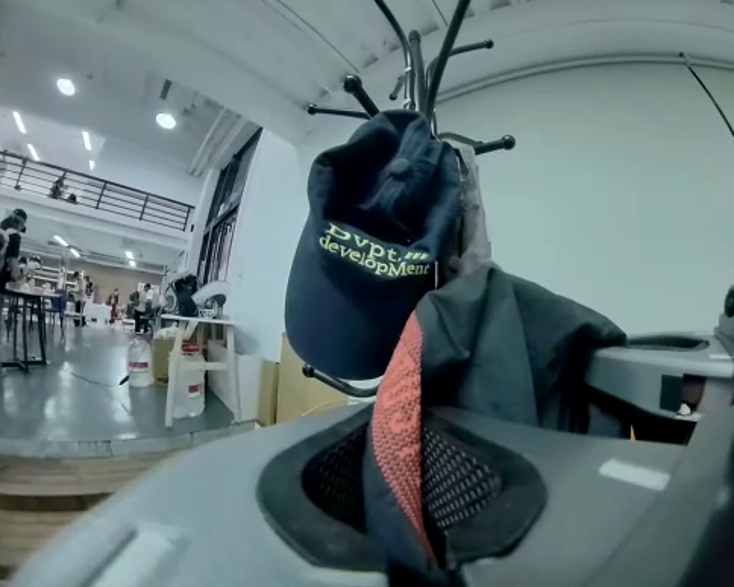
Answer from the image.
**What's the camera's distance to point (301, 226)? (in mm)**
Its depth is about 1605 mm.

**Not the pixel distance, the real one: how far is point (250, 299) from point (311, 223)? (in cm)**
That's roughly 203.1 cm.

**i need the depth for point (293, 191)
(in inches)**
Maybe 69.4 in.

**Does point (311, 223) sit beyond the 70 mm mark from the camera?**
Yes.

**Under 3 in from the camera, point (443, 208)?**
No.

